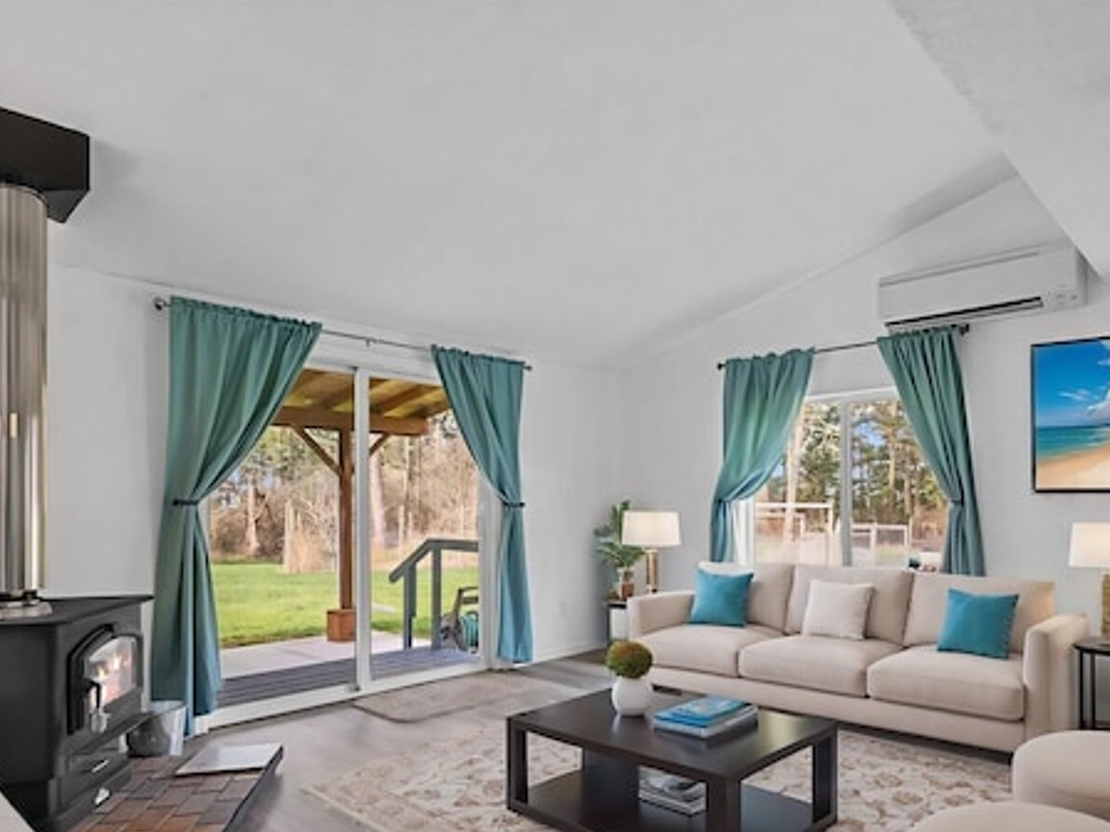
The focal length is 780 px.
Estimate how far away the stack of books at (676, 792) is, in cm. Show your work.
Edges: (638, 784), (706, 802)
Real size ≈ 27.0 cm
Size in the image = √((706 − 638)² + (802 − 784)²) = 70 px
Depth = focal length × real size ÷ size in the image = 780 × 27.0 ÷ 70 = 300.9 cm
